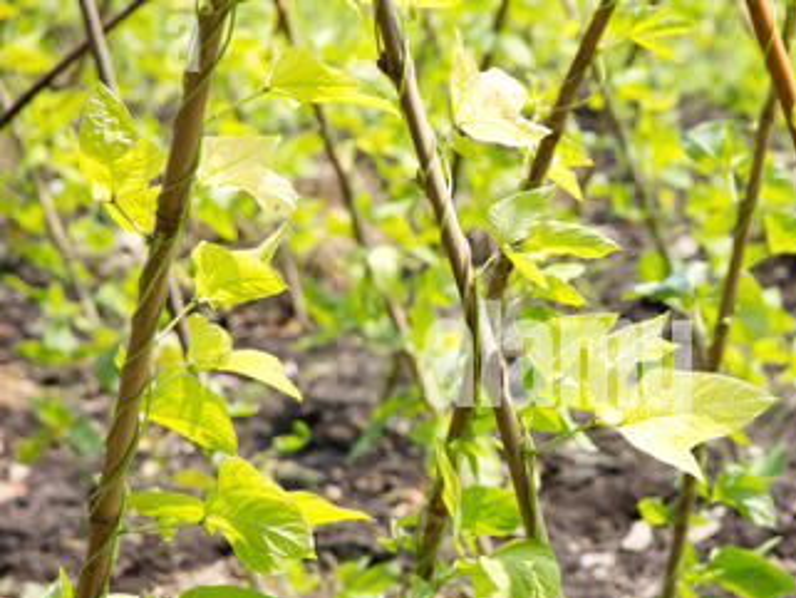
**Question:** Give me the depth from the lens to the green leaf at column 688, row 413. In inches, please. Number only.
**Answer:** 40.4

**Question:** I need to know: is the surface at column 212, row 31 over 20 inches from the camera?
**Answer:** Yes

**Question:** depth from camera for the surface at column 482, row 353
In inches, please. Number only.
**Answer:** 41.5

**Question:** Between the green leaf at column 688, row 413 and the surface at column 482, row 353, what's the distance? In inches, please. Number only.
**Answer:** 4.7

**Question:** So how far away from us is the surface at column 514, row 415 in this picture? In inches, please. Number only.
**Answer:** 42.2

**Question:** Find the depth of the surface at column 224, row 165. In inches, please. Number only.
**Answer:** 40.2

